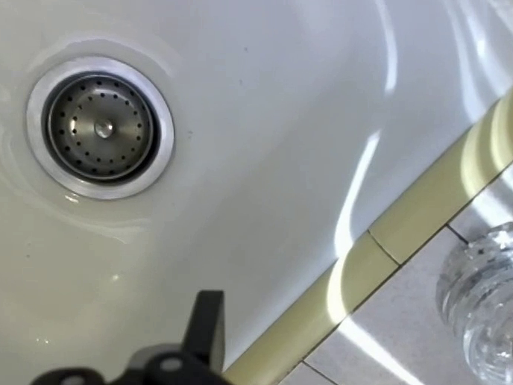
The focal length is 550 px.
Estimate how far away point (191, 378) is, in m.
0.111
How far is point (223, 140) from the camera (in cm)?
42.6
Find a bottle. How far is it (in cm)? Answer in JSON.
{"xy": [508, 265], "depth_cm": 25.2}
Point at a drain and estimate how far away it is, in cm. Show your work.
Location: (101, 133)
Edges: (67, 62), (132, 193)
Apparent size = √((132 - 67)² + (193 - 62)²) = 146 px
Actual size ≈ 11.0 cm
Depth = focal length × actual size / apparent size = 550 × 11.0 / 146 = 41.4 cm
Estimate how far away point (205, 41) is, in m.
0.397
